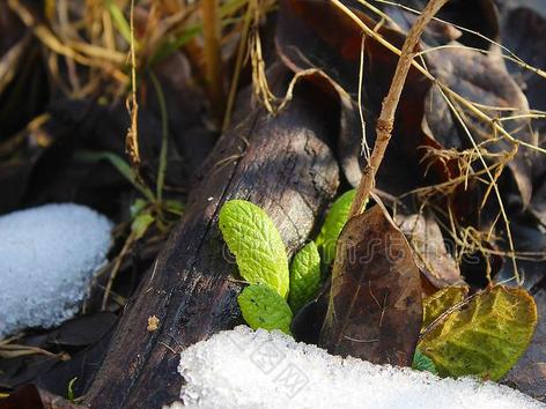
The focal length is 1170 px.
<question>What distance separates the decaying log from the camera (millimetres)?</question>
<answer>About 535 mm</answer>
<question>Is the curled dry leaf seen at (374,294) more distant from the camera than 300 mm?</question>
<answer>Yes</answer>
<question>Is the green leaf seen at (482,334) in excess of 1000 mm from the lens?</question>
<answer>No</answer>
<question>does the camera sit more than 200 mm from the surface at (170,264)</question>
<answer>Yes</answer>
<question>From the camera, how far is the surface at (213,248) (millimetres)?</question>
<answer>About 536 mm</answer>
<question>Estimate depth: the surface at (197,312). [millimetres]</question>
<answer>About 511 mm</answer>
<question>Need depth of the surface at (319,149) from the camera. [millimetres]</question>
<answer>About 587 mm</answer>
